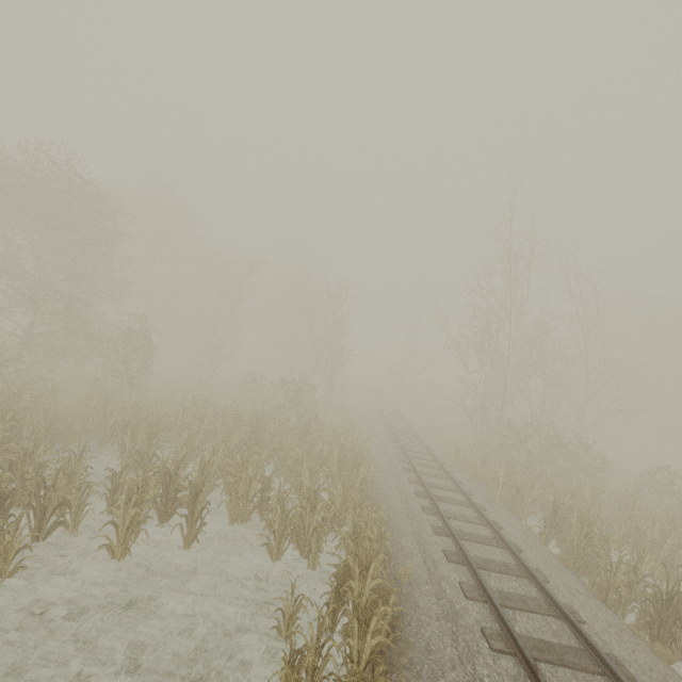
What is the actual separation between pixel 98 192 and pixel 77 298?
586 cm

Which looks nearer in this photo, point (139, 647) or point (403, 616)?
point (139, 647)

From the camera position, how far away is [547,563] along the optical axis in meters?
9.50

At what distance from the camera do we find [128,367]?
17.3 meters

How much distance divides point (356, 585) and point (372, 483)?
6.79 m

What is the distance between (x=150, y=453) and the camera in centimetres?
1061

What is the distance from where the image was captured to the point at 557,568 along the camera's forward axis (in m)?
9.33

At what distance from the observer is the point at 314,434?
15.0m

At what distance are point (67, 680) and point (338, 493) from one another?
19.5ft

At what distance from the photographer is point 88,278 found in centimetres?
1991

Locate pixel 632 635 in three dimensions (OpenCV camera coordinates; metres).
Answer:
(6.20, 6.27, 7.25)

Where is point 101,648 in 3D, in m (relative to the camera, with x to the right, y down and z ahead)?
(-3.88, 4.98, 5.53)

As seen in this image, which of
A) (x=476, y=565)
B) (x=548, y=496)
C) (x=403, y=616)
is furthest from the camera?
(x=548, y=496)

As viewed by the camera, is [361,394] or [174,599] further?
[361,394]

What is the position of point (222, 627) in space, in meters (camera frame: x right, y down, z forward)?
(-2.21, 5.33, 6.36)

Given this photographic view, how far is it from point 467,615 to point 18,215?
2426cm

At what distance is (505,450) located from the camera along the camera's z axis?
20.2 meters

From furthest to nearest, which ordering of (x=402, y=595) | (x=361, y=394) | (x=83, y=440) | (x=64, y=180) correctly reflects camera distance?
(x=361, y=394)
(x=64, y=180)
(x=83, y=440)
(x=402, y=595)

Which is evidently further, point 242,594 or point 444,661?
point 242,594

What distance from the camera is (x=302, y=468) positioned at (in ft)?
38.3

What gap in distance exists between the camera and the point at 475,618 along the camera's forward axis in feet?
21.5

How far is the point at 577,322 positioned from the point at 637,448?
640 inches
